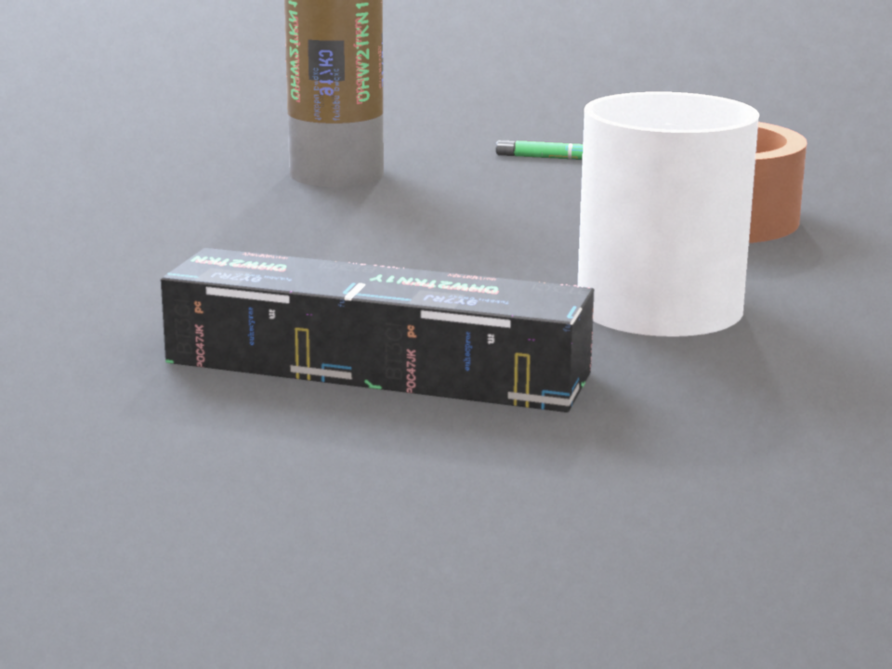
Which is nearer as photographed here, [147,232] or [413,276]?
[413,276]

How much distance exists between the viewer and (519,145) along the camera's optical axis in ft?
3.450

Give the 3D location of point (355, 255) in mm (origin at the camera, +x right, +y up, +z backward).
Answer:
(-49, 42, -860)

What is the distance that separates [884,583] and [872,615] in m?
0.023

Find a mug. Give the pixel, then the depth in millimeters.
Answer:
(666, 211), 729 millimeters

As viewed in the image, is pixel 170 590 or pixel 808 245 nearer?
pixel 170 590

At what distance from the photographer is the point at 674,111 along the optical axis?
0.791m

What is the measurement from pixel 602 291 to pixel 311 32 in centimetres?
29.6

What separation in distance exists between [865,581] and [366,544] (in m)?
0.171

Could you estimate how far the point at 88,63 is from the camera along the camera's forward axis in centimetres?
133.1

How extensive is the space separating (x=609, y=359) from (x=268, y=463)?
0.181 m

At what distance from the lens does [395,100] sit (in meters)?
1.209

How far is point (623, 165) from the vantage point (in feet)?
2.395

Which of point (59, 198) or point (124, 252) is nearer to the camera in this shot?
point (124, 252)

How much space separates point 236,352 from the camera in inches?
27.63

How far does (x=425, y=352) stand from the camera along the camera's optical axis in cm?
67.5

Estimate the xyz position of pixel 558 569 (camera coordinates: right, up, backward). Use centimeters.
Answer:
(3.9, -8.0, -54.4)

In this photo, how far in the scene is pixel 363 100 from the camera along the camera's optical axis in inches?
38.32
